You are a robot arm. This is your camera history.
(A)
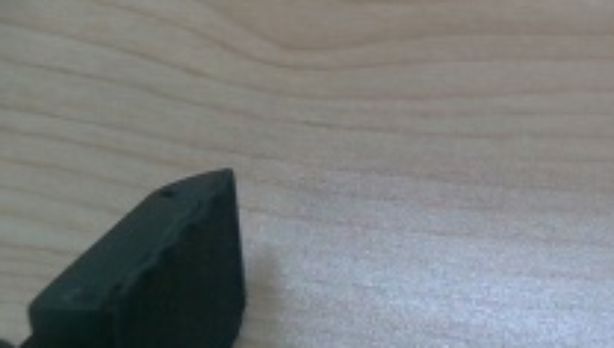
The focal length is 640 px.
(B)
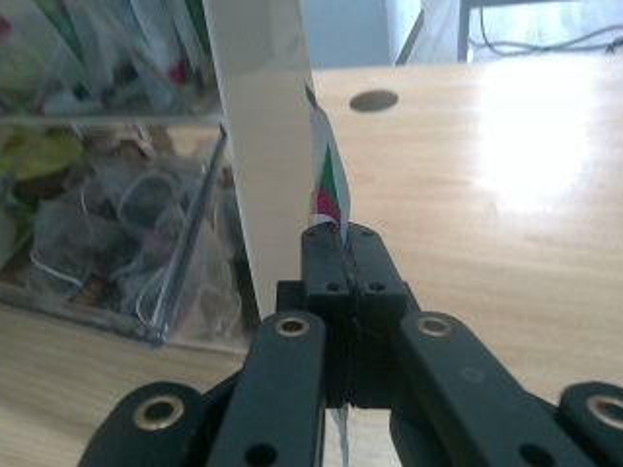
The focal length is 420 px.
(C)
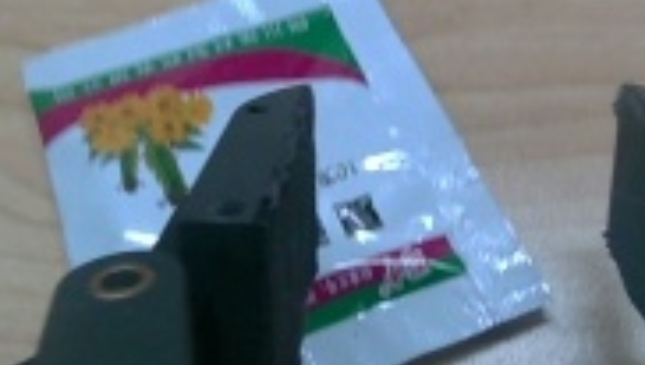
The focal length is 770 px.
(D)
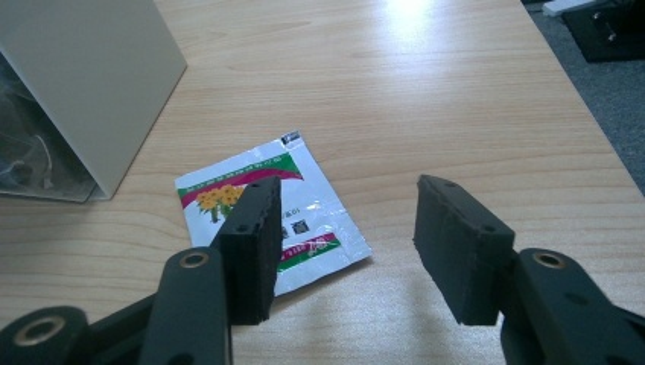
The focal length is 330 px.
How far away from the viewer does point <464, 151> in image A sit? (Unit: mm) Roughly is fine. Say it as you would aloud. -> one hundred fifteen millimetres
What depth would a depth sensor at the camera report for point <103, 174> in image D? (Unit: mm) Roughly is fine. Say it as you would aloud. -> one hundred seventy-six millimetres
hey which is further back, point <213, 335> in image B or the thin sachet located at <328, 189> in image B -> point <213, 335> in image B
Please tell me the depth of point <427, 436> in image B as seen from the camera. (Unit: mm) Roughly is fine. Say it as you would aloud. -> sixty-five millimetres
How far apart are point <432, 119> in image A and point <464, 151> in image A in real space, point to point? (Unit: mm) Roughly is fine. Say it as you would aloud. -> nine millimetres
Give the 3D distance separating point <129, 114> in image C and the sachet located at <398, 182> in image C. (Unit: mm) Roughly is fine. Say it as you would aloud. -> fifty-four millimetres
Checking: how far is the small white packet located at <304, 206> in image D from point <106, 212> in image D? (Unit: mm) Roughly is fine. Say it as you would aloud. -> one hundred ten millimetres
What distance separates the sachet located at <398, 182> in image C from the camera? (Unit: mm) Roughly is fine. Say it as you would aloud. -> one hundred thirty-four millimetres
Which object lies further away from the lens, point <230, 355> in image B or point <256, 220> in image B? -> point <230, 355> in image B
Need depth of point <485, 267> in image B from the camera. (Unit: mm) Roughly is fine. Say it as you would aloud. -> two hundred fifty-three millimetres
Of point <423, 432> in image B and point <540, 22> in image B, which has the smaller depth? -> point <423, 432> in image B
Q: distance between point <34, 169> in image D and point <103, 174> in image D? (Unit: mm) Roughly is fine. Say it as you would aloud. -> twenty-eight millimetres
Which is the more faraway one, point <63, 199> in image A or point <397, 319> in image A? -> point <63, 199> in image A
